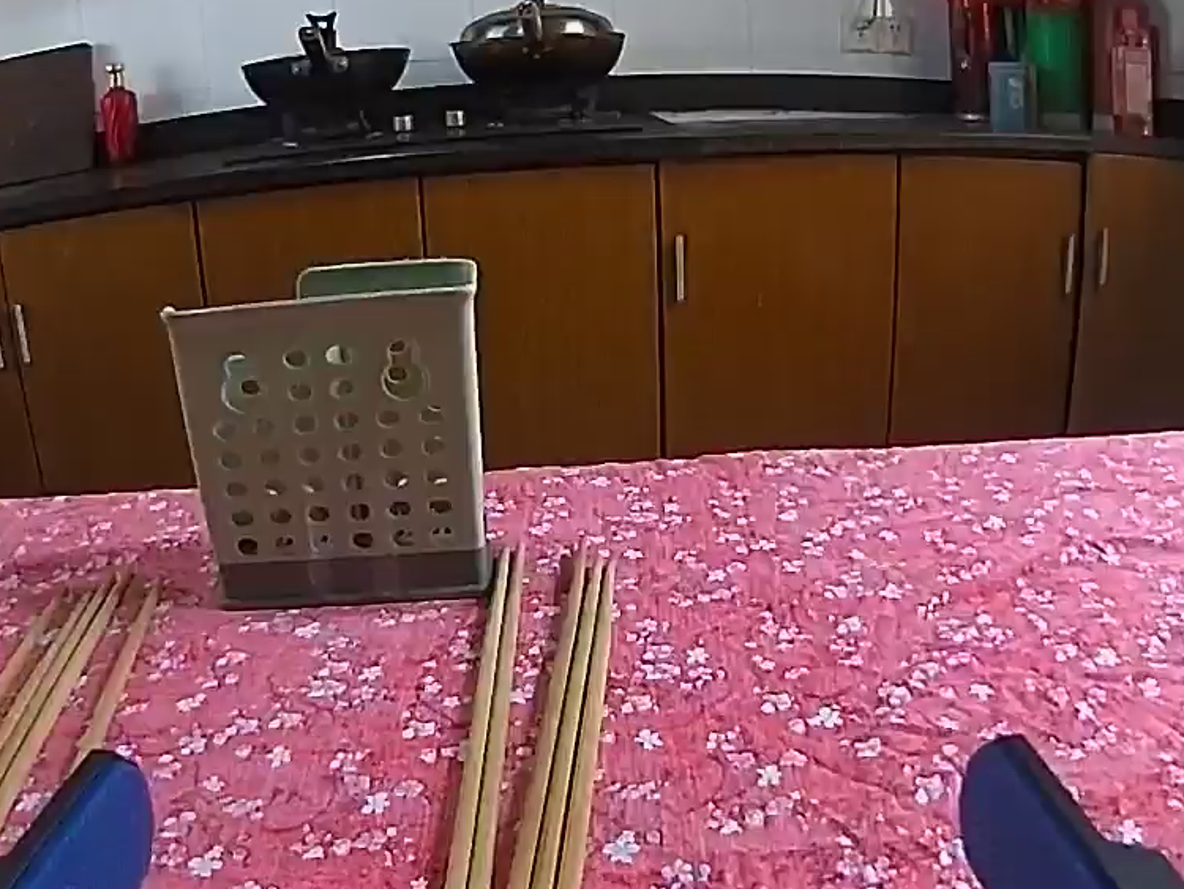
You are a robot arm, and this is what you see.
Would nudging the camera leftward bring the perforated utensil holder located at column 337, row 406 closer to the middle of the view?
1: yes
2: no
1
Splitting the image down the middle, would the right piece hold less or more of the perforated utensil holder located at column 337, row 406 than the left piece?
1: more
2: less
2
